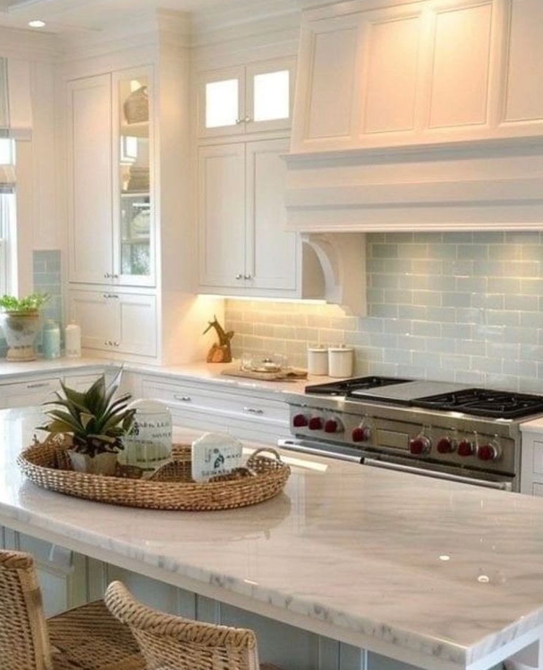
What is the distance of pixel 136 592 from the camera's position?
9.29 ft

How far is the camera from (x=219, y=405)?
523 cm

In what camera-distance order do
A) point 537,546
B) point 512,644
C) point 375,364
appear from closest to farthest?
point 512,644, point 537,546, point 375,364

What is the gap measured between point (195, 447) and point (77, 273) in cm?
364

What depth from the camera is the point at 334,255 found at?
4997mm

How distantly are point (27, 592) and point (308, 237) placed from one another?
2921 millimetres

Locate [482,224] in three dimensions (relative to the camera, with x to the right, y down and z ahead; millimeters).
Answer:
(827, -432, 4126)

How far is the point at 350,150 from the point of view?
4519mm

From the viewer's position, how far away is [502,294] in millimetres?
4663

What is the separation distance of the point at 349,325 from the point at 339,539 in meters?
3.02

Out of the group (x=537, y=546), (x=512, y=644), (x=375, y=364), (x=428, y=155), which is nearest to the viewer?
(x=512, y=644)

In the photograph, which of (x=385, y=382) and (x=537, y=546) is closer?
(x=537, y=546)

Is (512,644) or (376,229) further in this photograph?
(376,229)

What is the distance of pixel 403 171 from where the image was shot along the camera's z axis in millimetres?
4369

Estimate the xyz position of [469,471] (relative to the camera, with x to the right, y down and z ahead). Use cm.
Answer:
(78, 54, 411)

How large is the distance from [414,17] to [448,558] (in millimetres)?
2773

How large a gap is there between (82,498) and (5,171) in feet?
12.1

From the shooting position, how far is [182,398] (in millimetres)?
5444

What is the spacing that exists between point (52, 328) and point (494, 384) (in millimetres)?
2637

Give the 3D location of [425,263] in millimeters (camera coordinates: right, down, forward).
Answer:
(724, -338, 4947)

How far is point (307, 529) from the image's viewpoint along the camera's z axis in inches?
95.6

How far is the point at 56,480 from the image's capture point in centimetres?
274

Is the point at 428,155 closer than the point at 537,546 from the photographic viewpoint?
No
